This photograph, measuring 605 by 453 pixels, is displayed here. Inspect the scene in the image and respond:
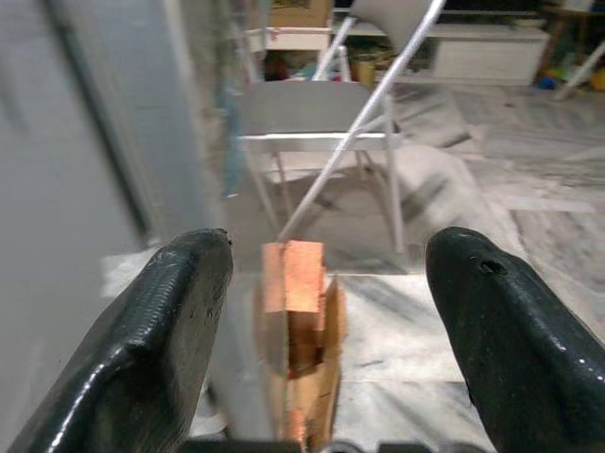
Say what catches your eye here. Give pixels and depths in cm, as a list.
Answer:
- bricks (291, 293): 82.1 cm

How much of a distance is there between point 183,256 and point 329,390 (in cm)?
83.1

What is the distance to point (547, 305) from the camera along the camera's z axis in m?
0.064

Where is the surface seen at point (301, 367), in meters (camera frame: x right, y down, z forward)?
(-0.012, 0.331, 0.891)

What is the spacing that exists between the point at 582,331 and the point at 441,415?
90.0 cm

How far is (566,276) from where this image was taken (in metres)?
1.132

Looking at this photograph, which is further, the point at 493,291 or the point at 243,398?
the point at 243,398

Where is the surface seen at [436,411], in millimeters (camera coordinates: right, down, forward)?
(283, 409, 836)

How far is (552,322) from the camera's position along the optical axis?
0.061 m

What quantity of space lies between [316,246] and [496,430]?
86.0 cm

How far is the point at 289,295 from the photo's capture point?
817 mm

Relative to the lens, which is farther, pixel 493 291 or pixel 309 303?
pixel 309 303

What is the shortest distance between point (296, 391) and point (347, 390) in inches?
4.60

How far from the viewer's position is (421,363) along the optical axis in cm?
91.9

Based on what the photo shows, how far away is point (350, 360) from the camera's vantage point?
929mm

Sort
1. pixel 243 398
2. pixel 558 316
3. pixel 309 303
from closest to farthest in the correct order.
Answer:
pixel 558 316 → pixel 243 398 → pixel 309 303

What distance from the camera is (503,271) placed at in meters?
0.072

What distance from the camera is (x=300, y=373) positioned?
88.6 cm
